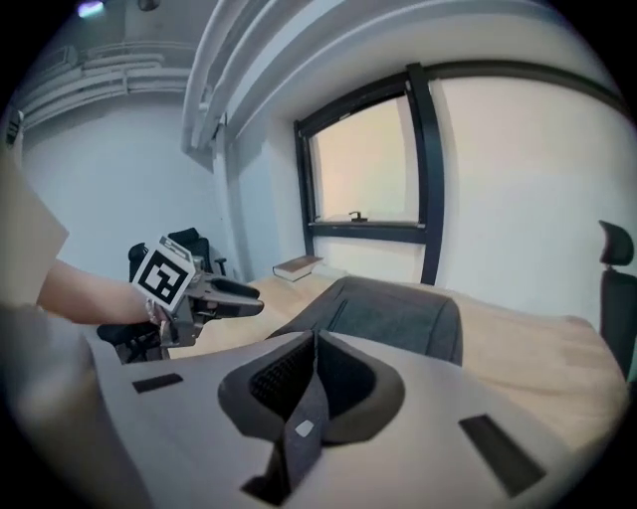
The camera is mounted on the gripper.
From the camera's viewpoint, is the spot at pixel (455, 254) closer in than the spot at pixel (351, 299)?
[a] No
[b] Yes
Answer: a
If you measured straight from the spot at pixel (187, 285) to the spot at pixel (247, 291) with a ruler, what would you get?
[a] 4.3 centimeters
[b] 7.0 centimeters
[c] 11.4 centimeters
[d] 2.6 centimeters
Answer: c
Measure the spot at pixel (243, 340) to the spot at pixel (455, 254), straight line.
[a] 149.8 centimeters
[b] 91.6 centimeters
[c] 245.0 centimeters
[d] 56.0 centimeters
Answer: b
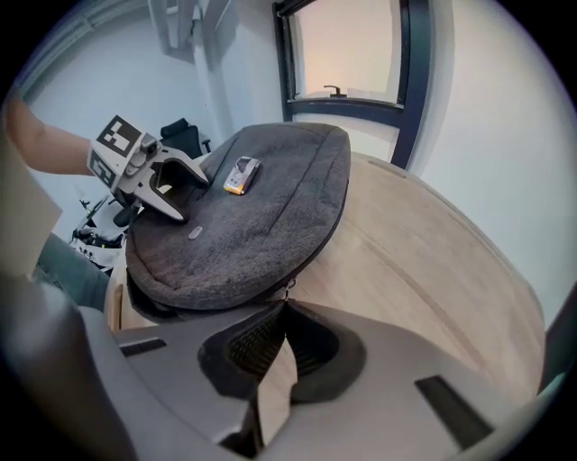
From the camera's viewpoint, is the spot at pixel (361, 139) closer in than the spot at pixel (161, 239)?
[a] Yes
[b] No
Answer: b
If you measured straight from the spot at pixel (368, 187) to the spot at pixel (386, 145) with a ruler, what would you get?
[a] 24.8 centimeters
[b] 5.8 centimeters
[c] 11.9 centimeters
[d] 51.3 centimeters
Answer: d
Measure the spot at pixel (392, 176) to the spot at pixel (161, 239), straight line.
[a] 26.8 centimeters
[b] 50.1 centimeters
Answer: b
